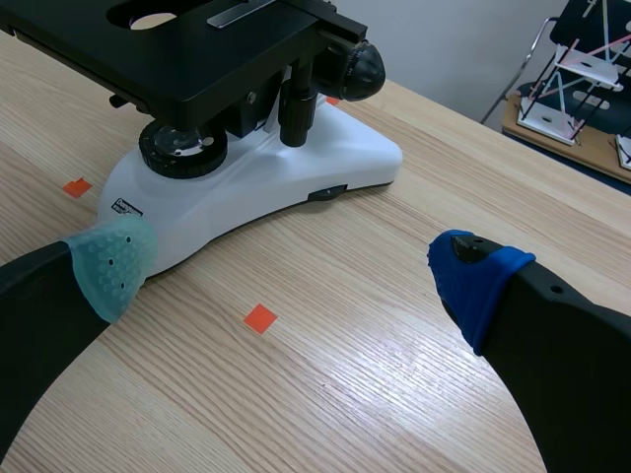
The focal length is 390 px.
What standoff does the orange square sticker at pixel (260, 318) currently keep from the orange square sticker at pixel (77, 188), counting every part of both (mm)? 197 mm
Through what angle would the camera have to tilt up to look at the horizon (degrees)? 54°
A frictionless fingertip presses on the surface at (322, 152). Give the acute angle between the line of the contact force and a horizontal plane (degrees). 71°
